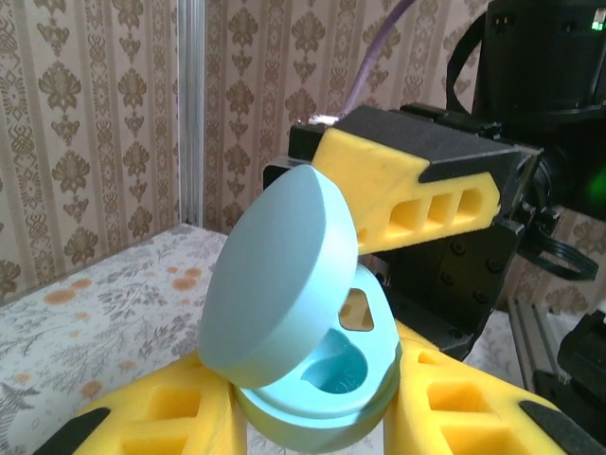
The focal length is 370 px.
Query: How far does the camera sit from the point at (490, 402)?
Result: 6.2 cm.
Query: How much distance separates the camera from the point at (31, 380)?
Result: About 41.1 cm from the camera.
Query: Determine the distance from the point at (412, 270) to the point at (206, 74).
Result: It comes to 76.9 cm.
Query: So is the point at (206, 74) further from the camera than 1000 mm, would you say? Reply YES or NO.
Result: NO.
